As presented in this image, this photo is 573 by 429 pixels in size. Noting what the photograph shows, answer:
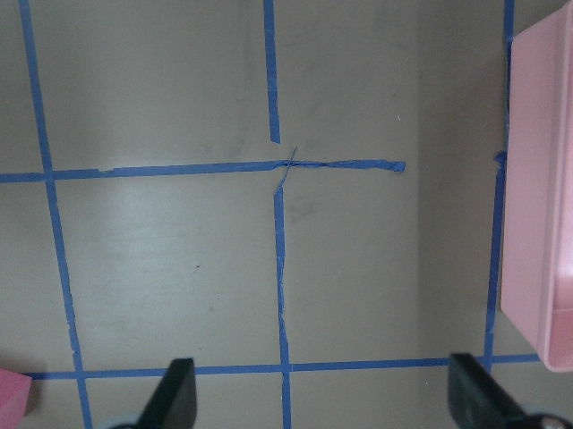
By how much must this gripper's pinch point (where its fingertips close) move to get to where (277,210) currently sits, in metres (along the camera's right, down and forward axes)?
(-0.024, -0.064, 0.288)

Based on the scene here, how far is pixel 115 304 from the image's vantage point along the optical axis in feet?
1.551

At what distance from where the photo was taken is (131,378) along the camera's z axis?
0.493 metres

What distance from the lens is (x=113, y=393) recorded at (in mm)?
497

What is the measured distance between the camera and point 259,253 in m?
0.459

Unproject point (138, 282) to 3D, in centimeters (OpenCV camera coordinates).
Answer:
(-16.8, 7.5, 46.7)

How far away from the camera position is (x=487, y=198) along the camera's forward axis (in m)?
0.443

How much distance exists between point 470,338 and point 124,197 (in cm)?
41.8

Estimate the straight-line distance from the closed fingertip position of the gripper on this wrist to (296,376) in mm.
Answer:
355

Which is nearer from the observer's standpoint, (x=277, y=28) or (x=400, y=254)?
(x=277, y=28)

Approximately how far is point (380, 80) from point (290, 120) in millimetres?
98

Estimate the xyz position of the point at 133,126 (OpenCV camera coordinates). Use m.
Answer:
(-0.160, -0.093, 0.431)

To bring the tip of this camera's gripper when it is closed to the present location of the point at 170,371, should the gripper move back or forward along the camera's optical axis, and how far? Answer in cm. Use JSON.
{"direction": "back", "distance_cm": 2.5}

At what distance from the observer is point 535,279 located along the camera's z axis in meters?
0.384

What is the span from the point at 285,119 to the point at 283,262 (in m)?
0.155

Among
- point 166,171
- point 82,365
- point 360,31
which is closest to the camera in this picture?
point 360,31

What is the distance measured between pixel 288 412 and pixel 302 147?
316mm

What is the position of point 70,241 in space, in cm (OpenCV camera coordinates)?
(-24.0, 2.9, 45.7)

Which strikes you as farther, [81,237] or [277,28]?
[81,237]

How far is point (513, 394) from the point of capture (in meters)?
0.491

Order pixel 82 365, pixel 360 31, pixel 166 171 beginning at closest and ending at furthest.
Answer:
pixel 360 31 → pixel 166 171 → pixel 82 365

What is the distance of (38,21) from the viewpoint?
410 mm

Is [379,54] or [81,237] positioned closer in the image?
[379,54]

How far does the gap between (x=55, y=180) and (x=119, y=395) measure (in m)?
0.264

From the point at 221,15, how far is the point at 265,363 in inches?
14.99

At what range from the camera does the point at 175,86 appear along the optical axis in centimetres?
42.2

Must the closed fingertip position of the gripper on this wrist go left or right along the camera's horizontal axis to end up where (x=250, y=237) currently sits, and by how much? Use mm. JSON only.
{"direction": "left", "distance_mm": 53}
